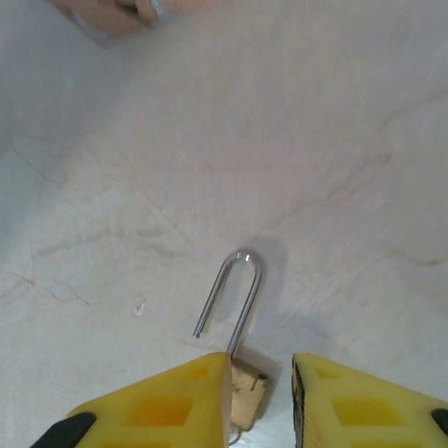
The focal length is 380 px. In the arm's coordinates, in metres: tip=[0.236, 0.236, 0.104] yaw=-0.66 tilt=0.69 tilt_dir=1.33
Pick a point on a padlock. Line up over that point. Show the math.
Padlock: at (250, 382)
Spot straight below the gripper: (325, 333)
Error right in the picture ≈ -0.035 m
Error up in the picture ≈ -0.022 m
Picture right, in the arm's axes = (cos(yaw), sin(yaw)) = (cos(-0.66), sin(-0.66)) = (0.790, -0.613)
Picture up, in the arm's axes = (-sin(yaw), cos(yaw)) = (0.613, 0.790)
Move = error right × picture right + error up × picture up = -0.035 × (0.790, -0.613) + (-0.022) × (0.613, 0.790) = (-0.041, 0.004) m
New position = tip + move = (0.236, 0.236) + (-0.041, 0.004) = (0.195, 0.240) m
Distance to move = √((-0.041)² + 0.004²) = 0.041 m
Lined up to begin with (within 0.02 m)? 0.041 ≥ 0.02, so no
